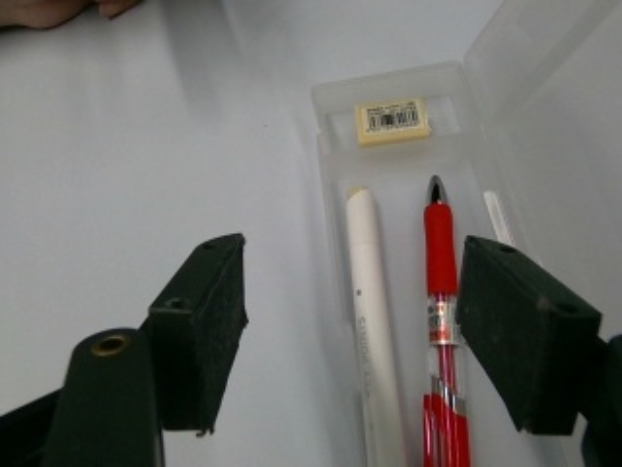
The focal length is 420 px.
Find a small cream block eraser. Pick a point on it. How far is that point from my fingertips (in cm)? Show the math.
Where the fingertips would meet: at (343, 258), depth ≈ 11.2 cm
Small cream block eraser: at (391, 121), depth ≈ 19.5 cm
Forward = object depth − fingertip depth = 19.5 − 11.2 = 8.3 cm
Right of the fingertips ≈ 2.9 cm
Down from the fingertips ≈ -5.8 cm
Straight-line distance = √(forward² + right² + down²) = √(8.3² + 2.9² + (-5.8)²) = 10.5 cm
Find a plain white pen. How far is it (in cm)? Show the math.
Location: (376, 345)
Edge pixels: (355, 329), (388, 325)
Apparent size = √((388 − 355)² + (329 − 325)²) = 33 px
Real size ≈ 1.2 cm
Depth = focal length × real size ÷ apparent size = 420 × 1.2 ÷ 33 = 15.3 cm
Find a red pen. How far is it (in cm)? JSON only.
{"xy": [444, 331], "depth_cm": 15.4}
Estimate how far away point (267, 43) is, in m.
0.251
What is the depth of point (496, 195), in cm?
18.5
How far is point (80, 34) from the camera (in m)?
0.284
